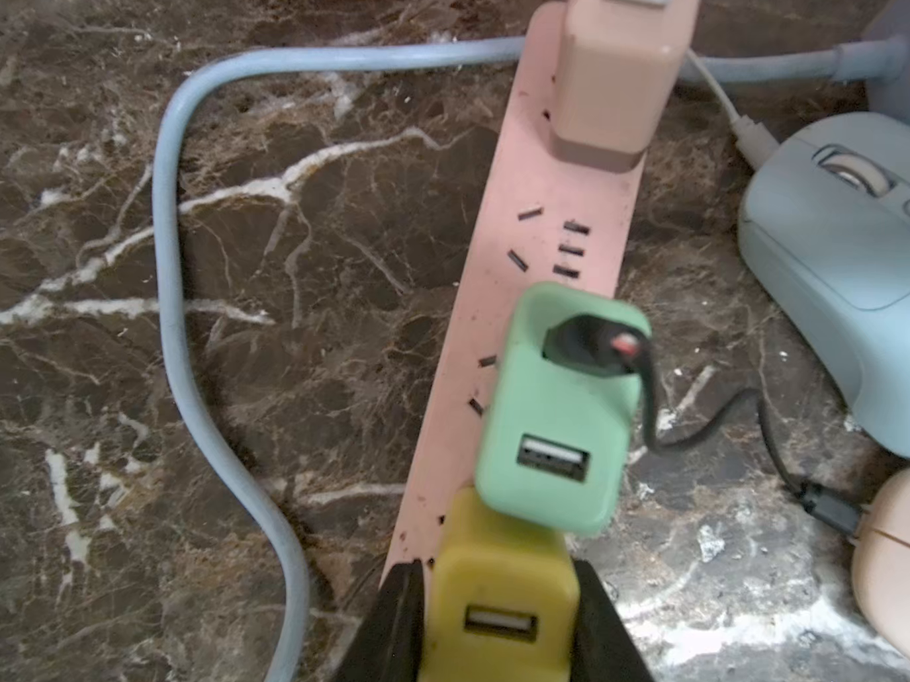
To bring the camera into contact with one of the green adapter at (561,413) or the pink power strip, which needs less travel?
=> the green adapter
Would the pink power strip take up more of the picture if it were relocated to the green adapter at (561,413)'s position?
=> yes
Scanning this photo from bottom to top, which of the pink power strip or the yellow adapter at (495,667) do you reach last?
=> the pink power strip
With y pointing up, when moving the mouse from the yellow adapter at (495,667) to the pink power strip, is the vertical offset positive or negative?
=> positive
